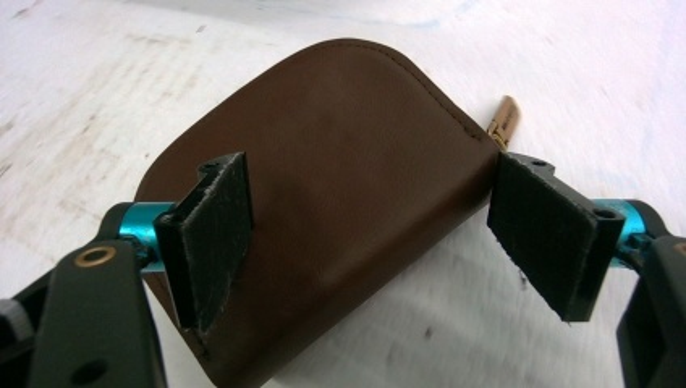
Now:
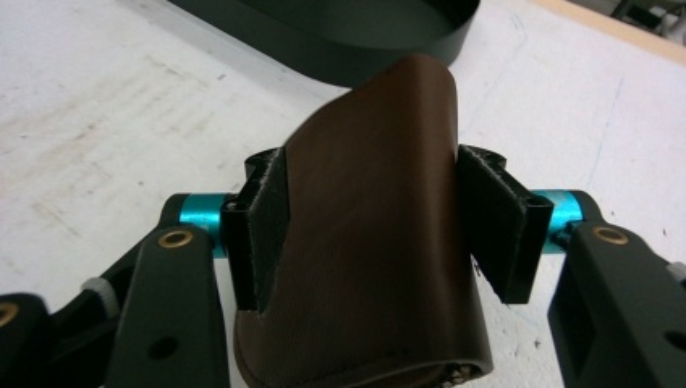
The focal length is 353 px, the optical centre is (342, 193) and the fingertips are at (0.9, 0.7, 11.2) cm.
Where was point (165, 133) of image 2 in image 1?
[159, 101]
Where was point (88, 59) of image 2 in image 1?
[77, 57]
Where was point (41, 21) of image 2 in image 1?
[32, 38]
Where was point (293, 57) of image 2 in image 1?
out of view
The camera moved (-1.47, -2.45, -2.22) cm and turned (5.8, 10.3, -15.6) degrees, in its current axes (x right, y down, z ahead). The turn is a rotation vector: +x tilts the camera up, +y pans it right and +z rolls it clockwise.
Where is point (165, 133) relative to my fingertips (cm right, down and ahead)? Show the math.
Same point in image 1: (159, 101)
Lens distortion: small
Corrected for the turn = (159, 101) rotated by (-5.8, -10.3, 15.6) degrees = (108, 72)
Shift in y = 72 − 133 = -61 px
Pixels from centre = 72 − 193 = -121 px
Depth = (focal length × move down − pixels from centre × move ahead) / shift = (353 × (-2.45) − (-121) × (-2.22)) / (-61) = (-864.85 − 268.62) / (-61) = -1133.47 / (-61) = 18.6 cm
Right of the camera = (x − centre x) × depth / focal length = (165 − 342) × 18.6 / 353 = -9.3 cm
Down from the camera = (y − centre y) × depth / focal length = (133 − 193) × 18.6 / 353 = -3.2 cm
From the fingertips = (right, down, depth) − fingertips = (-9.3, -3.2, 18.6) − (0.9, 0.7, 11.2) = (-10.2, -3.9, 7.4) cm
If I closed now, would that point be between the fingertips? no
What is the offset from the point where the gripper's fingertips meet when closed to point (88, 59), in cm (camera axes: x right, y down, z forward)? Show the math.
Same point in image 1: (77, 57)
Lens distortion: small
Corrected for the turn = (77, 57) rotated by (-5.8, -10.3, 15.6) degrees = (29, -3)
Shift in y = -3 − 59 = -62 px
Pixels from centre = -3 − 193 = -196 px
Depth = (focal length × move down − pixels from centre × move ahead) / shift = (353 × (-2.45) − (-196) × (-2.22)) / (-62) = (-864.85 − 435.12) / (-62) = -1299.97 / (-62) = 21.0 cm
Right of the camera ≈ -15.3 cm
Down from the camera ≈ -8.1 cm
From the fingertips = (right, down, depth) − fingertips = (-15.3, -8.1, 21.0) − (0.9, 0.7, 11.2) = (-16.2, -8.8, 9.8) cm
If I closed now, would that point be between the fingertips? no
